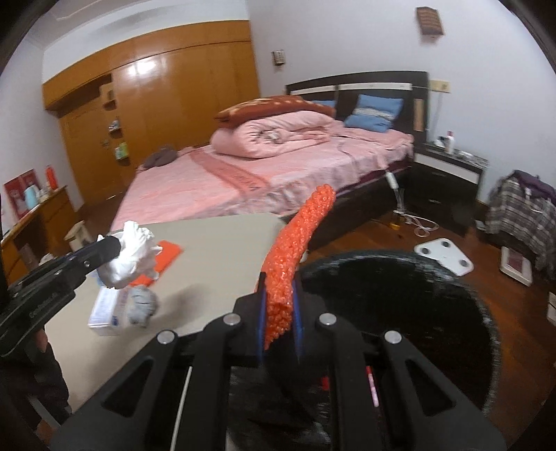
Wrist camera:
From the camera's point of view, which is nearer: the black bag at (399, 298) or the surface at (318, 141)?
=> the black bag at (399, 298)
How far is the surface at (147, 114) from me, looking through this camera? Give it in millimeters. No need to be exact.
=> 2333 mm
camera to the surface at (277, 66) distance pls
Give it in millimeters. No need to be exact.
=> 2373 mm
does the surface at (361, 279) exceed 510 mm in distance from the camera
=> nope
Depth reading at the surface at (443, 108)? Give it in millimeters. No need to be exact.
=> 992 mm
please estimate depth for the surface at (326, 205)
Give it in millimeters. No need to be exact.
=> 174 mm
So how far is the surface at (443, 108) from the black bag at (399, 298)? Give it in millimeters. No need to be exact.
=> 1547 mm
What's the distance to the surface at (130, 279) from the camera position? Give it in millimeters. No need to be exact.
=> 138 mm
